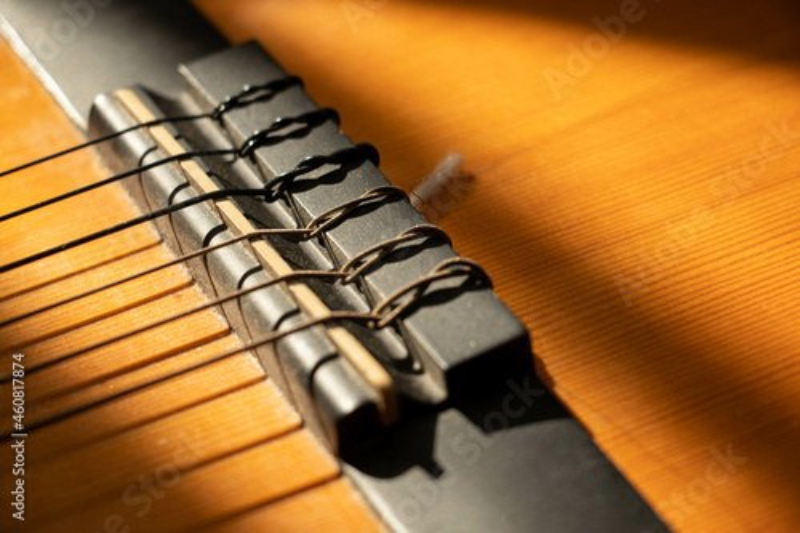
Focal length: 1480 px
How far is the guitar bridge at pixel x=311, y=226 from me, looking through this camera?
roughly 10.0 in
